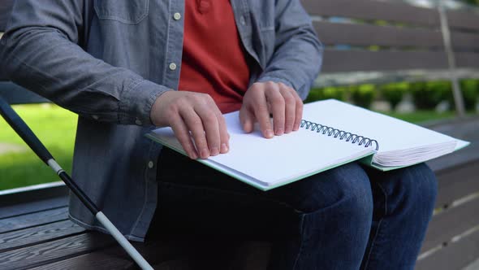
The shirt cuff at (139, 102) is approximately 0.09m in width.
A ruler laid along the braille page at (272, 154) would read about 0.35m.
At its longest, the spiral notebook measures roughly 0.53m.
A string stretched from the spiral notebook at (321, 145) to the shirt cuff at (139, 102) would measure 0.31m.
